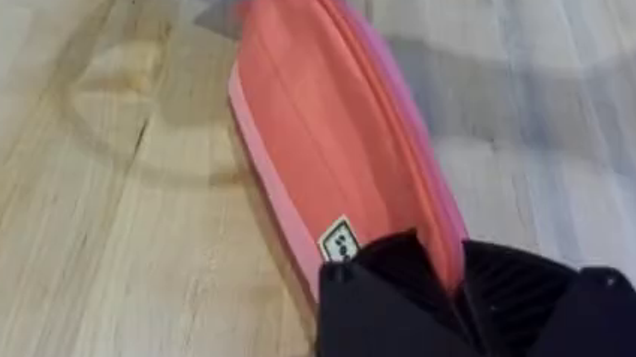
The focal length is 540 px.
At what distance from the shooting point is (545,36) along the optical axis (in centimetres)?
39.2

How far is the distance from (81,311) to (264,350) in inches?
3.53

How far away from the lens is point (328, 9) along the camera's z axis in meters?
0.22

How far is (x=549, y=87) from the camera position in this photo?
0.36 metres

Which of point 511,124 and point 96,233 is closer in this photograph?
point 96,233

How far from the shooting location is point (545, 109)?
0.35 metres

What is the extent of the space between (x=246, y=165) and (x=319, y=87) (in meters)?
0.10

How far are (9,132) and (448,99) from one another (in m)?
0.26

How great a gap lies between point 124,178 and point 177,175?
2.8 centimetres

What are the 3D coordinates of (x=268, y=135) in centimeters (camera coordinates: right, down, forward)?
(-2.2, -1.9, 24.3)

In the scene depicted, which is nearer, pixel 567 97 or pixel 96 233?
pixel 96 233

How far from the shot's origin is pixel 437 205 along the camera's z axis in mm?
184

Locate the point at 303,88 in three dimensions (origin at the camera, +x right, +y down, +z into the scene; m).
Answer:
(-0.006, -0.037, 0.229)

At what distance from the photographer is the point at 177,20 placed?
0.37m

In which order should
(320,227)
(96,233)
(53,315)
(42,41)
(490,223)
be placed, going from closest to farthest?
1. (320,227)
2. (53,315)
3. (96,233)
4. (490,223)
5. (42,41)

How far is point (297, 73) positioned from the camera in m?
0.23

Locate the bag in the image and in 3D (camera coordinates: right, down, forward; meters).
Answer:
(329, 130), at (0.005, -0.019, 0.220)

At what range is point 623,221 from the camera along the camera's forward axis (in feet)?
1.02
